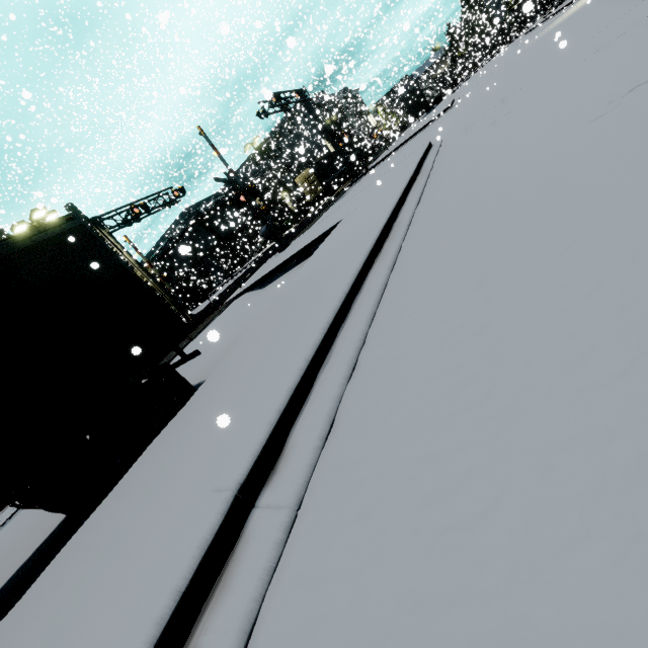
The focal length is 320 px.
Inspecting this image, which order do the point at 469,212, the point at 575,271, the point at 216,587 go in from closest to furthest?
1. the point at 216,587
2. the point at 575,271
3. the point at 469,212

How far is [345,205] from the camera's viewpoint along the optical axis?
15.0 metres

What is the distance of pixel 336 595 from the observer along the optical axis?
1512mm

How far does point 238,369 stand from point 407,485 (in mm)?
3384

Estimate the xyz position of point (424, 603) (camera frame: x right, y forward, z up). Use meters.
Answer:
(0.39, 1.26, -1.09)

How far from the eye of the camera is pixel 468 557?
1.29 m

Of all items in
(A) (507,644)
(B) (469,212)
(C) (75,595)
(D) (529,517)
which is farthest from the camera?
(B) (469,212)

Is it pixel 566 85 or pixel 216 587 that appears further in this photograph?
pixel 566 85

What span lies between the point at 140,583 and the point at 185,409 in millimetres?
2836

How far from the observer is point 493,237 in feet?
10.9

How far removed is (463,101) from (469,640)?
93.0 feet

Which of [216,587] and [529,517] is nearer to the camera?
[529,517]

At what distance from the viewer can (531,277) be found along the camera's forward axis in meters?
2.41

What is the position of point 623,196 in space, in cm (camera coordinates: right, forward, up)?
(225, 243, 95)

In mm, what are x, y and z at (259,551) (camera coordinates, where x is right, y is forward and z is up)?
(-382, 1926, -1351)

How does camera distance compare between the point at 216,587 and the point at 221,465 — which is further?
the point at 221,465

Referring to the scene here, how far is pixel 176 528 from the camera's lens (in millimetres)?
2336

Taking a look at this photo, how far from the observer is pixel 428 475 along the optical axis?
1.69 meters

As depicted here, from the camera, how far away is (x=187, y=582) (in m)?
1.85

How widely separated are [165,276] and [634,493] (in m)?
27.3

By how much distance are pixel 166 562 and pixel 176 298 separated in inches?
996

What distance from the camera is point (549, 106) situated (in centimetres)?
604

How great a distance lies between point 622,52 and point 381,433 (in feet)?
27.0
